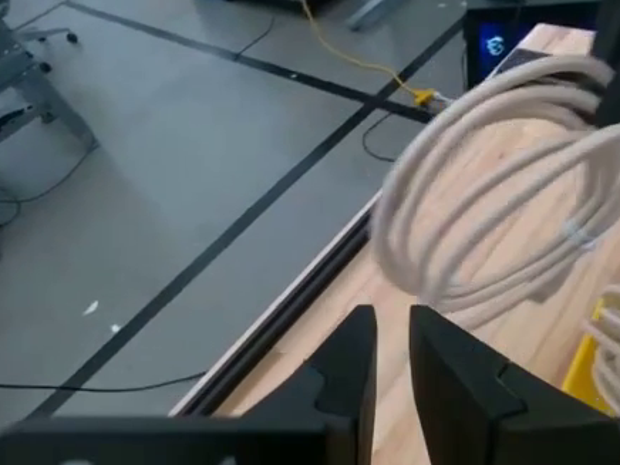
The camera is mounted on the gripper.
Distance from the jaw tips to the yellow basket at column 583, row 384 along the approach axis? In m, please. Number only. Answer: 0.196
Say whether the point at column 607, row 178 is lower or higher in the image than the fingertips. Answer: higher
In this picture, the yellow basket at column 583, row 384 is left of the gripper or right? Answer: right
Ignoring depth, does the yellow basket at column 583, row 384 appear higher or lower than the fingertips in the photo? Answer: lower
